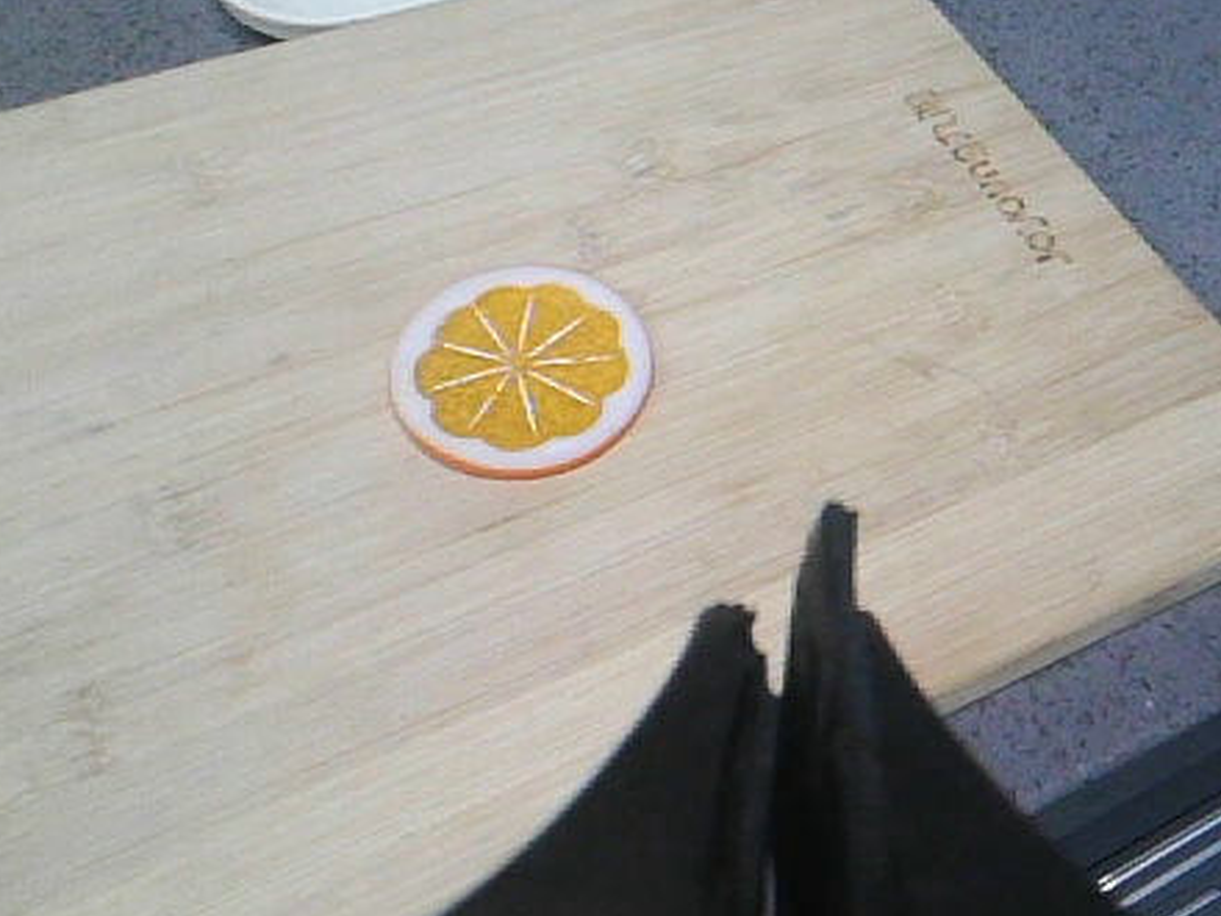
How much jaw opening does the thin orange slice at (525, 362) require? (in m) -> 0.06 m.
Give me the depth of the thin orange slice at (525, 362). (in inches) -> 12 in.
